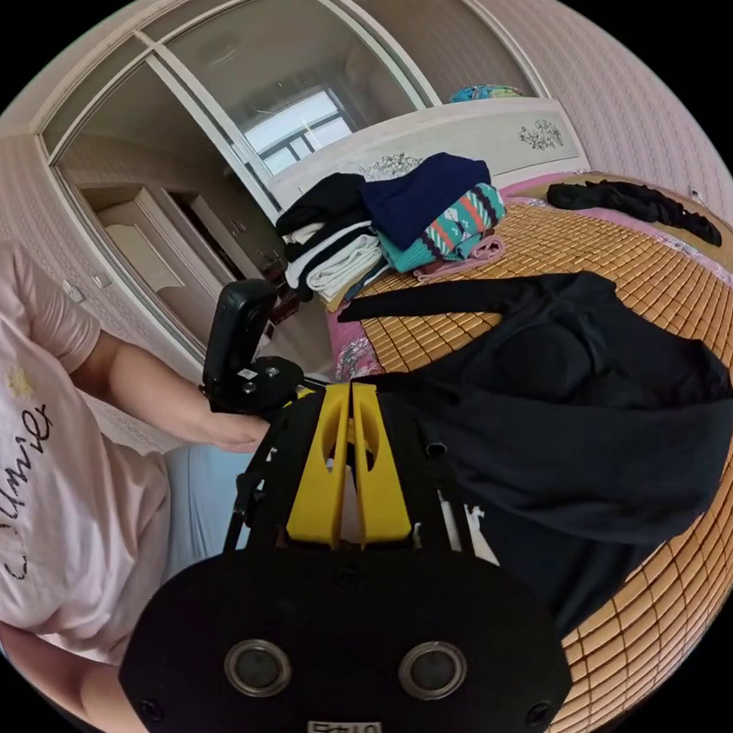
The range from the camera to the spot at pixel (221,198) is 276 centimeters.
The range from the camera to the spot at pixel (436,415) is 29 centimeters.
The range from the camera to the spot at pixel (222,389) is 18 centimeters.
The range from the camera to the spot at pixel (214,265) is 208 centimeters.
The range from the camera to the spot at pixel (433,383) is 33 centimeters.
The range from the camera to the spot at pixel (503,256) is 52 centimeters.
